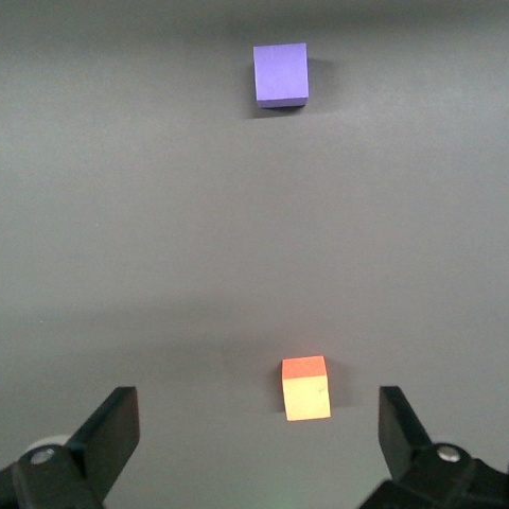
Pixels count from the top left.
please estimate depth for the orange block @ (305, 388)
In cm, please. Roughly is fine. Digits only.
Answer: 55
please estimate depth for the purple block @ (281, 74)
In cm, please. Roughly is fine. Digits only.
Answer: 47
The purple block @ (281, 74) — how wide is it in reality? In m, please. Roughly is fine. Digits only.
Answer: 0.06
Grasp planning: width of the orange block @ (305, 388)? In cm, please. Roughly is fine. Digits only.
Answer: 6
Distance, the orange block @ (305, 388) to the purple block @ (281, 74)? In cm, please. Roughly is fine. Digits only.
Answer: 40
